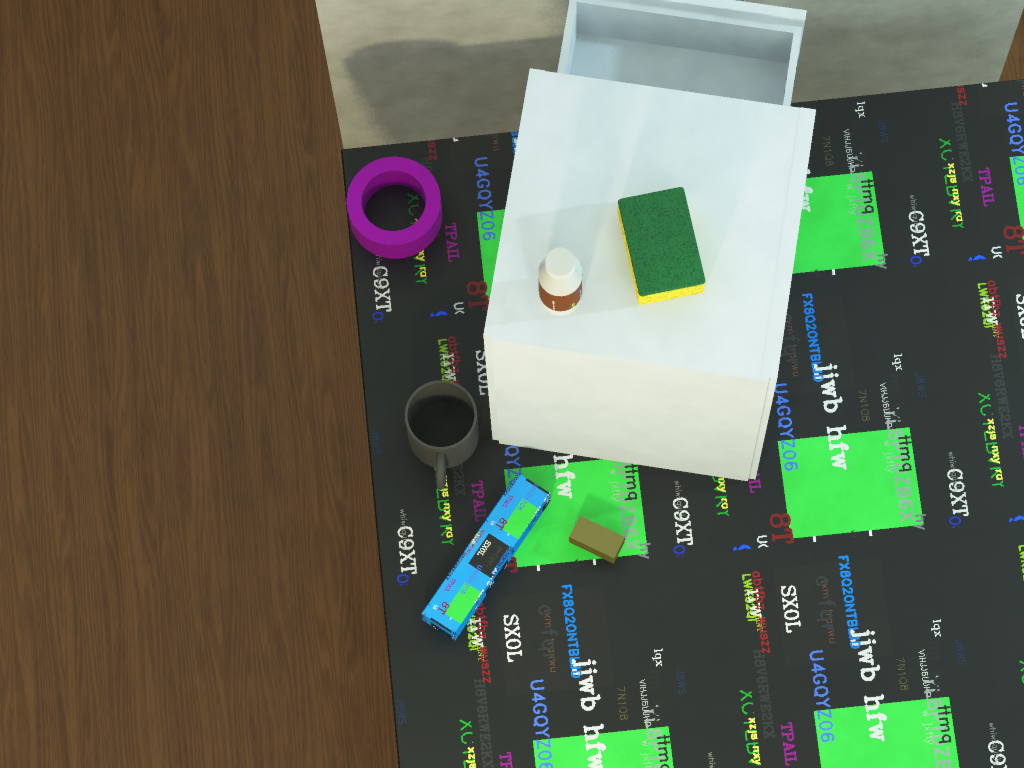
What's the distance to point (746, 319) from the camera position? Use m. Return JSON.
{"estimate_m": 3.25}
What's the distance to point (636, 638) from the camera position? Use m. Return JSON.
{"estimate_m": 3.56}
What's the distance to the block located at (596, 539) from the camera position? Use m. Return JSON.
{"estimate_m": 3.56}
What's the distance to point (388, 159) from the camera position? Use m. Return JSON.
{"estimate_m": 3.68}
